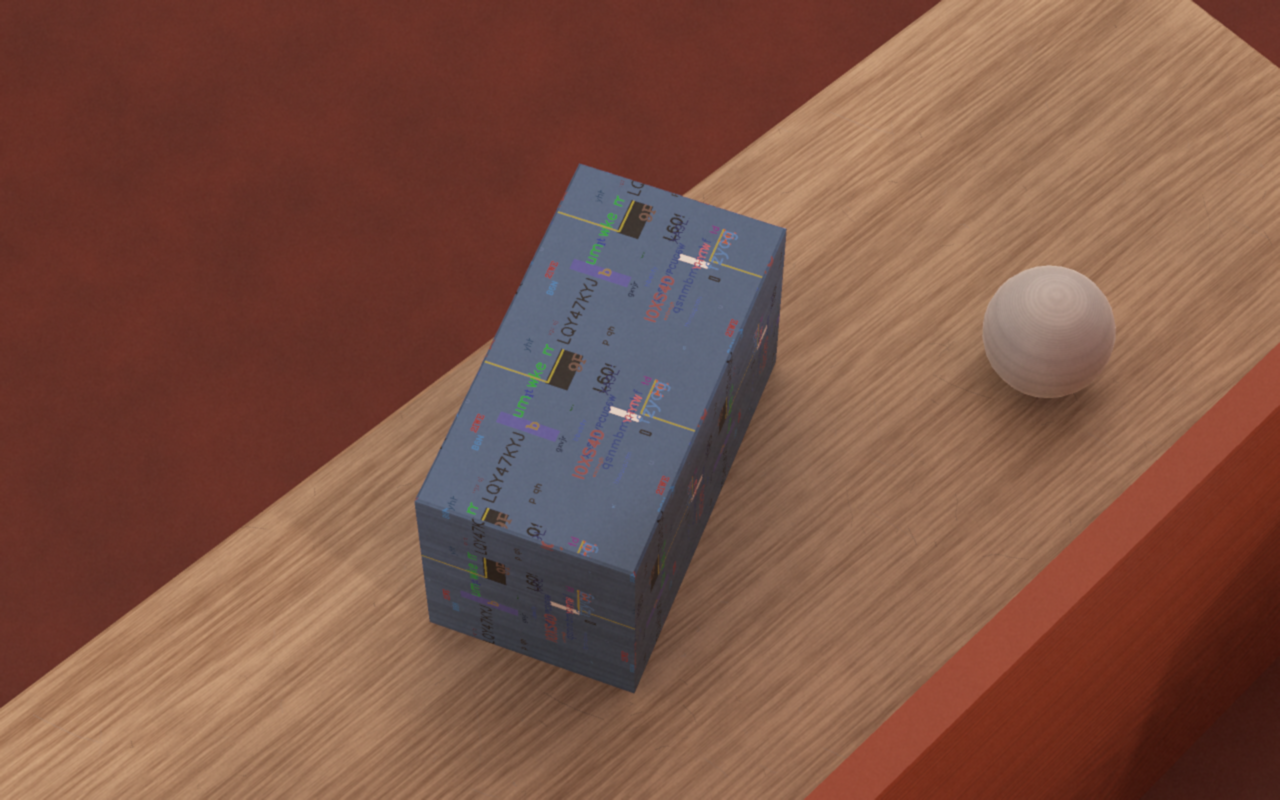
| front-most of the box at (602, 427), the spot at (1165, 611) | The spot at (1165, 611) |
| the spot at (152, 123) or the ball at (1049, 331) farther away | The spot at (152, 123) |
| estimated depth of the spot at (629, 639) | 80.8 cm |
| measured distance the ball at (1049, 331) to the spot at (152, 123) | 116.3 cm |
| direct distance the spot at (1045, 351)–the box at (602, 427) | 14.5 cm |
| the spot at (1181, 653) camera range | 72.7 cm |
| the spot at (541, 384) camera depth | 80.5 cm |
